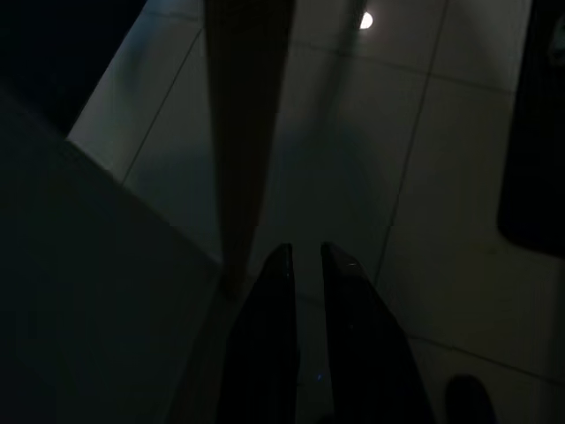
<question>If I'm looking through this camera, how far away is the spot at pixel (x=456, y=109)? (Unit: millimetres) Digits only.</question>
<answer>811</answer>
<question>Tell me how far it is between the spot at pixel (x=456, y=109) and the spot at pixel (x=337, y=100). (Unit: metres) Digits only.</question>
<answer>0.28</answer>
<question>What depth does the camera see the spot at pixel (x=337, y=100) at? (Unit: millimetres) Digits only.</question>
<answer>834</answer>
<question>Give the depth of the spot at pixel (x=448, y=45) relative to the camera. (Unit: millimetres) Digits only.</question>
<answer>862</answer>
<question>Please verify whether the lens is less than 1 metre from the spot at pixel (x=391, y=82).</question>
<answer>Yes</answer>
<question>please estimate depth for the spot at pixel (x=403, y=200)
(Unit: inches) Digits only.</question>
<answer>29</answer>
